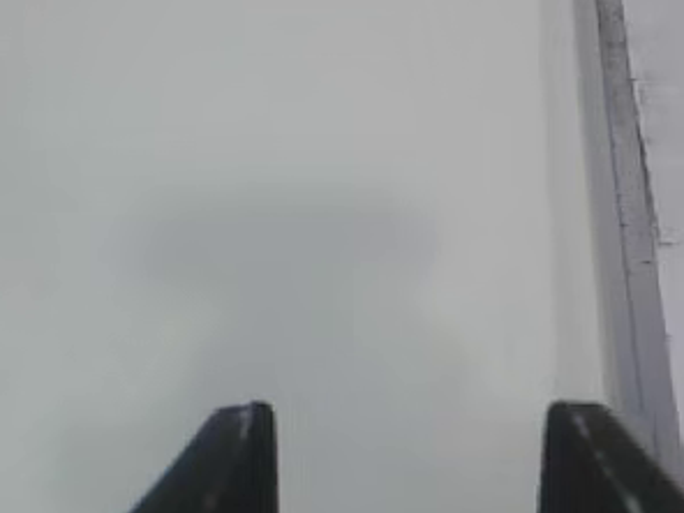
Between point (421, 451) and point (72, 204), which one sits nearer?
point (421, 451)

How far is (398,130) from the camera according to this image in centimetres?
43.4

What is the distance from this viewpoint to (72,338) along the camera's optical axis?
0.389m

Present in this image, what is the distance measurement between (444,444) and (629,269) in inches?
3.56

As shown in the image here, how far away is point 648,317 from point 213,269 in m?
0.149

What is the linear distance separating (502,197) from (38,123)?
186 millimetres

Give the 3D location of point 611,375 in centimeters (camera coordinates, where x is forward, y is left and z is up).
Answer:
(36.2, -8.6, -3.8)

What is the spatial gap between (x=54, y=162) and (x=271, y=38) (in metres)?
0.103

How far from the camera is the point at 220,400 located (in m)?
0.369

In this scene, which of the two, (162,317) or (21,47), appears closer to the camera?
(162,317)

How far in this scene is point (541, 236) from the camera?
396mm

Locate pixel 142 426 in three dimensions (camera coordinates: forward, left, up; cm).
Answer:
(36.7, 6.3, -5.3)

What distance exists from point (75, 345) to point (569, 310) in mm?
166

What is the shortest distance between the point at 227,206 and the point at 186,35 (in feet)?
0.320

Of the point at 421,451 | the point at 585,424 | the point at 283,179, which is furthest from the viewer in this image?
the point at 283,179

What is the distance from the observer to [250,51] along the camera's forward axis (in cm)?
46.8

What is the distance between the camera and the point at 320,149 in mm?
432

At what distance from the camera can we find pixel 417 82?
1.469 ft

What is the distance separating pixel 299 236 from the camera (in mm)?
407

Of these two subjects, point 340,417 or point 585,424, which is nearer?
point 585,424

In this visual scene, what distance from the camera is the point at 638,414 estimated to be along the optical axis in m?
0.351

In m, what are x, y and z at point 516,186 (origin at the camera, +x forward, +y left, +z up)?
(0.412, -0.064, 0.026)

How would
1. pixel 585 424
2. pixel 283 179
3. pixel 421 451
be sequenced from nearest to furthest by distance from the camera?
pixel 585 424 < pixel 421 451 < pixel 283 179
